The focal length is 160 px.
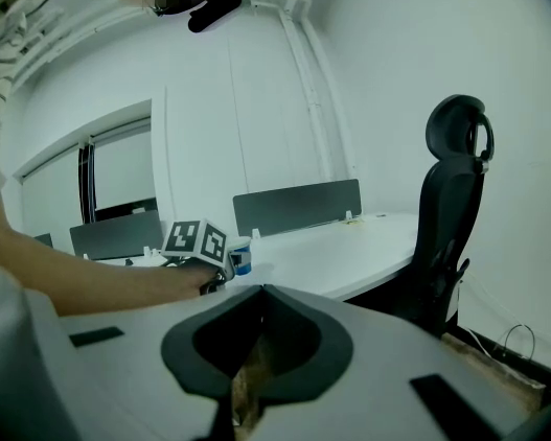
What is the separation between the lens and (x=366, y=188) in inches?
40.97

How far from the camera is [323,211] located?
36.77 inches

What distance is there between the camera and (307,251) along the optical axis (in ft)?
1.935

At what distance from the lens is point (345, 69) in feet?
2.973

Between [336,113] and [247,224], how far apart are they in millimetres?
1017

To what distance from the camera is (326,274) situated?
402 millimetres

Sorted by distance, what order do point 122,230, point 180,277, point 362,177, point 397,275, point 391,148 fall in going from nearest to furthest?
point 180,277
point 397,275
point 122,230
point 391,148
point 362,177

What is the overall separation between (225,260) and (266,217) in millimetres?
617

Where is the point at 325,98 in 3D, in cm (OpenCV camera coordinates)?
(39.8, -92.1, 98.9)

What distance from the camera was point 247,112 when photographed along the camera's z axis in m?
0.885

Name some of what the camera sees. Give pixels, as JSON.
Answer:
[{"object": "black office chair", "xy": [453, 221]}]

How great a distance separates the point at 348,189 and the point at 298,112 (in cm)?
63.7

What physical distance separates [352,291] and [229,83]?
1.304 m

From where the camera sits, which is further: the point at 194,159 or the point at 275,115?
the point at 275,115

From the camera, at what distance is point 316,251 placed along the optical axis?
573 millimetres

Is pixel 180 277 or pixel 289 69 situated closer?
pixel 180 277

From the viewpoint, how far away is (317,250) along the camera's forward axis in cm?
58.4

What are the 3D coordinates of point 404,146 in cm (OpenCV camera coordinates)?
(79.2, -43.1, 76.0)
